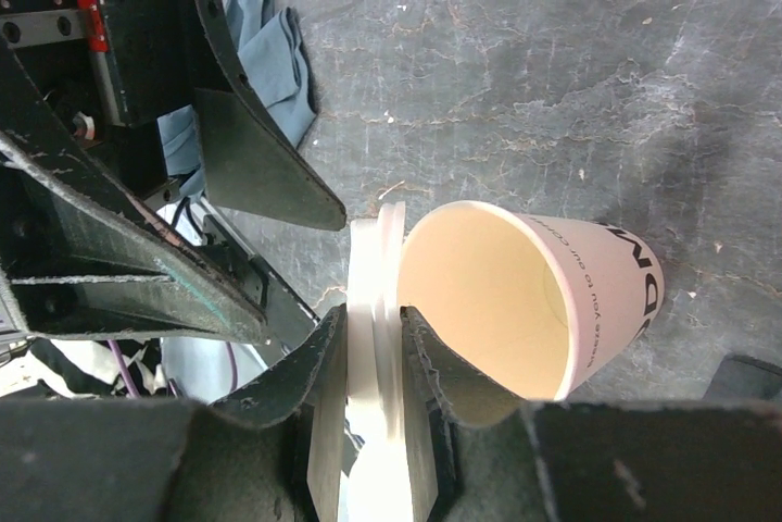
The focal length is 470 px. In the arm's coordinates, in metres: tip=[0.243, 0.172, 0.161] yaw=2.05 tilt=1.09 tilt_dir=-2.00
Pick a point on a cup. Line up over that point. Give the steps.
Cup: pixel (571, 266)
Where the gripper would land: (598, 272)
Gap right in the image ≈ 0.033 m (measured in the arm's xy plane; from this camera angle, the point appears left of the landing spot)
Gap up in the image ≈ 0.014 m
Image right, in the arm's axes = (cos(yaw), sin(yaw)) = (cos(2.05), sin(2.05)) = (-0.461, 0.887)
Image up, in the arm's axes = (-sin(yaw), cos(yaw)) = (-0.887, -0.461)
Move = gap right * image right + gap up * image up = 0.033 * (-0.461, 0.887) + 0.014 * (-0.887, -0.461) = (-0.028, 0.023) m
New position = tip + move = (0.243, 0.172) + (-0.028, 0.023) = (0.215, 0.195) m
Distance to move = sqrt((-0.028)^2 + 0.023^2) = 0.036 m
Lined up before moving (within 0.02 m)? 0.036 >= 0.02, so no
